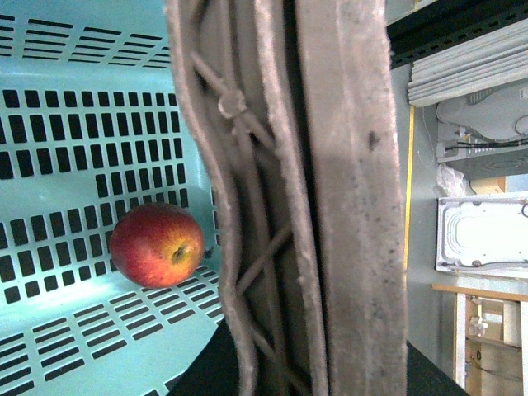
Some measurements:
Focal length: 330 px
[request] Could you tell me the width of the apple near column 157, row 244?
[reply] 7.2 centimeters
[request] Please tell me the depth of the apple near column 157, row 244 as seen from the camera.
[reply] 24.9 centimeters
